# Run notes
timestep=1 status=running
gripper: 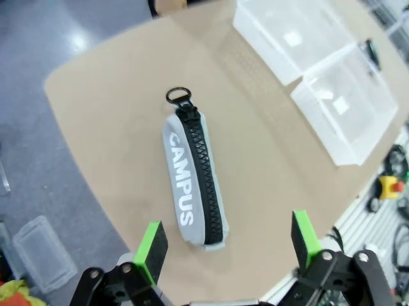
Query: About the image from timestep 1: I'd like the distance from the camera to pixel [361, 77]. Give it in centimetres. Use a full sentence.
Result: Pixel [361, 77] sits 52.7 cm from the camera.
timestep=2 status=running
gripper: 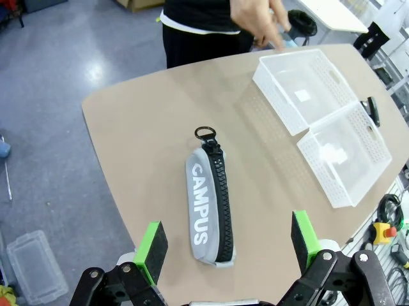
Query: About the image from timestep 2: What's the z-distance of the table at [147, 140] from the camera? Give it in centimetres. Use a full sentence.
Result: The camera depth at the table at [147, 140] is 46.6 cm.
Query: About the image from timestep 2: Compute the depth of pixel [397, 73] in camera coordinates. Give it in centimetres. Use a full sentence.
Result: Seen from the camera, pixel [397, 73] lies at a depth of 225.7 cm.
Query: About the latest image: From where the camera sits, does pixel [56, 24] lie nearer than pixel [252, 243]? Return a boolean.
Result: False
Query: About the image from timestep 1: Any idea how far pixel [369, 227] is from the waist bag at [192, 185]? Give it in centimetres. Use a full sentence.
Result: A straight line from pixel [369, 227] to the waist bag at [192, 185] would be 68.0 cm long.
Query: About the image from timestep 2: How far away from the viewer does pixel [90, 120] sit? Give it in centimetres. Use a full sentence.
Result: Pixel [90, 120] has a depth from the camera of 45.0 cm.
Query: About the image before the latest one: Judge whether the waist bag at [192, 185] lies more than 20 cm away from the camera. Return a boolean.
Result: True
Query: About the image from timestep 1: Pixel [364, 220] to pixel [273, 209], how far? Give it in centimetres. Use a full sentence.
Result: In the real scene, pixel [364, 220] and pixel [273, 209] are separated by 46.9 cm, point to point.
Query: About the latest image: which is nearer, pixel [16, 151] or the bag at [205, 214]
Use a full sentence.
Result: Measured from the camera, the closer of pixel [16, 151] and the bag at [205, 214] is the bag at [205, 214].
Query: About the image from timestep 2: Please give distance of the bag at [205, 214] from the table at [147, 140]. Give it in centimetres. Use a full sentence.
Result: The segment joining the bag at [205, 214] and the table at [147, 140] has a length of 19.3 cm.
